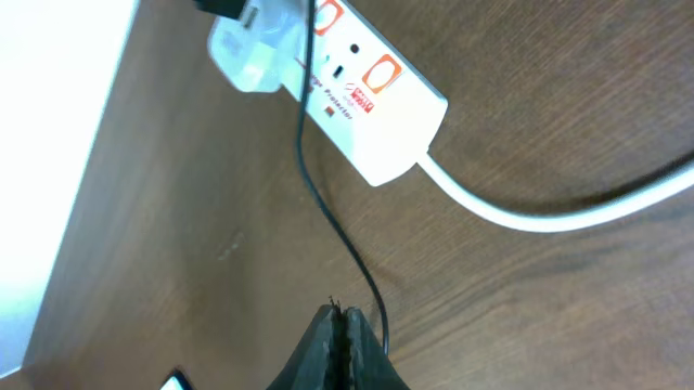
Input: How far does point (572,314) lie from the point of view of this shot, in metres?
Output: About 0.215m from the camera.
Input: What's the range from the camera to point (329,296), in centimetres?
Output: 31.7cm.
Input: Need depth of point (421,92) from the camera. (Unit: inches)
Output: Looks like 8.5in.
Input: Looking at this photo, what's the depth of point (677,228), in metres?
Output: 0.182m or so.
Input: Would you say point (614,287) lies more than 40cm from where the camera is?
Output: no
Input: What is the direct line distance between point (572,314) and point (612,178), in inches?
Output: My estimate is 3.4in.
